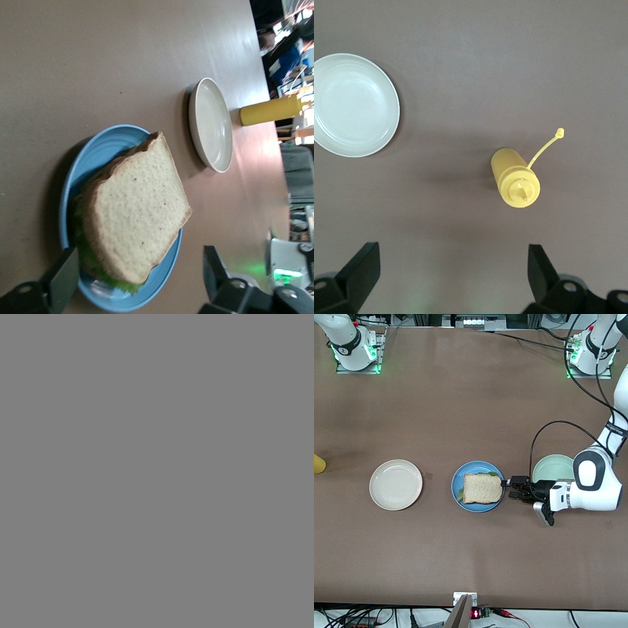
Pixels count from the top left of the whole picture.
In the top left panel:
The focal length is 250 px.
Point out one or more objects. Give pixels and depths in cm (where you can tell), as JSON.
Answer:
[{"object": "sandwich", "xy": [137, 209], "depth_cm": 25.0}, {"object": "blue plate", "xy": [87, 157]}]

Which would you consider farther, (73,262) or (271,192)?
(271,192)

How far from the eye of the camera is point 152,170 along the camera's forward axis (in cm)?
28.0

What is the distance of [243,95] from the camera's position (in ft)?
2.971

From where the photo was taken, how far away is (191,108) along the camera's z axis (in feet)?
1.575

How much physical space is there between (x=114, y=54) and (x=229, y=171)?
446mm

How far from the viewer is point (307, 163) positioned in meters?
2.070

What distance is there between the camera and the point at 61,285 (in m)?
0.126

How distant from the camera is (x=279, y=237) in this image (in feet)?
3.668

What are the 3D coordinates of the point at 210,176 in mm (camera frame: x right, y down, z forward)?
(118, 42, 553)

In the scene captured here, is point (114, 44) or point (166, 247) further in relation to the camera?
point (114, 44)

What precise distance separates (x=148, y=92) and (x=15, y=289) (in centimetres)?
32.9

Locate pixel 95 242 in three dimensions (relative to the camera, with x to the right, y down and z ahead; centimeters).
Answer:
(-5.2, 7.2, 21.2)

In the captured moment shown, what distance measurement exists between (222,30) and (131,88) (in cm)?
57.7

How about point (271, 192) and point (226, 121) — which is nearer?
point (226, 121)

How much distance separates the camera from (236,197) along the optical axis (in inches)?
26.91

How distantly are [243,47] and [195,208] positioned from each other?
0.815 meters

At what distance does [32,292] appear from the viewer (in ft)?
0.346
